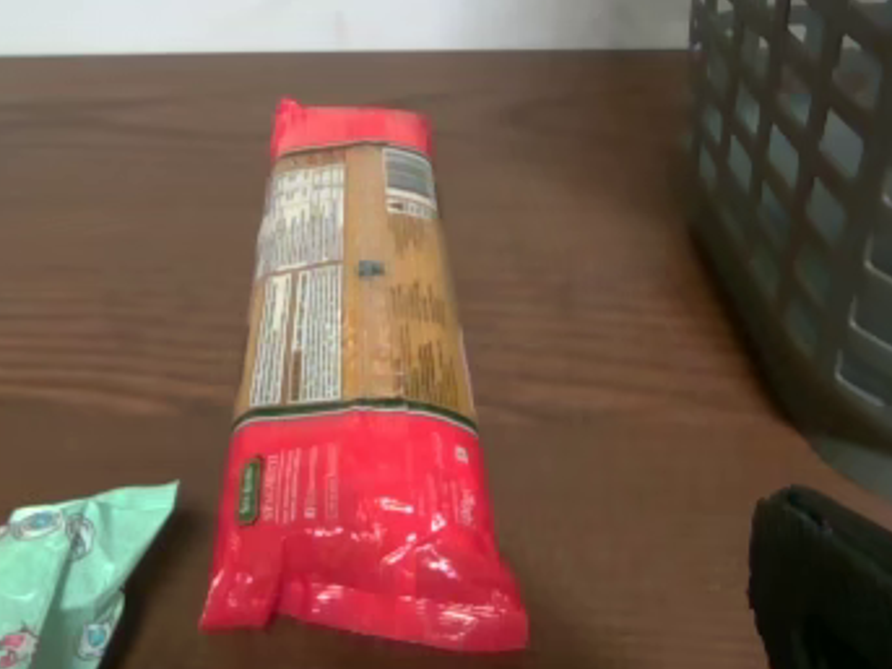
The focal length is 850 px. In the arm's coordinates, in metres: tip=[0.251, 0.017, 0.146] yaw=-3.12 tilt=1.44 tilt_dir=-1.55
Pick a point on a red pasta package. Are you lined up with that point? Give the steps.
Red pasta package: at (360, 553)
Spot straight below the gripper: below the image
Error right in the image ≈ 0.002 m
Error up in the image ≈ 0.090 m
Image right, in the arm's axes = (cos(yaw), sin(yaw)) = (cos(-3.12), sin(-3.12)) = (-1.000, -0.022)
Image up, in the arm's axes = (-sin(yaw), cos(yaw)) = (0.022, -1.000)
Move = error right × image right + error up × image up = 0.002 × (-1.000, -0.022) + 0.090 × (0.022, -1.000) = (0.000, -0.090) m
Goal = tip + move = (0.251, 0.017) + (0.000, -0.090) = (0.251, -0.073) m
Distance to move = √(0.000² + (-0.090)²) = 0.090 m
Lined up (within 0.02 m)? 0.090 ≥ 0.02, so no
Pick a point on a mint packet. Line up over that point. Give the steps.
Mint packet: at (29, 584)
Spot straight below the gripper: below the image
Error right in the image ≈ -0.083 m
Error up in the image ≈ 0.069 m
Image right, in the arm's axes = (cos(yaw), sin(yaw)) = (cos(-3.12), sin(-3.12)) = (-1.000, -0.022)
Image up, in the arm's axes = (-sin(yaw), cos(yaw)) = (0.022, -1.000)
Move = error right × image right + error up × image up = -0.083 × (-1.000, -0.022) + 0.069 × (0.022, -1.000) = (0.085, -0.067) m
Goal = tip + move = (0.251, 0.017) + (0.085, -0.067) = (0.336, -0.050) m
Distance to move = √(0.085² + (-0.067)²) = 0.108 m
Lined up already (within 0.02 m)? 0.108 ≥ 0.02, so no
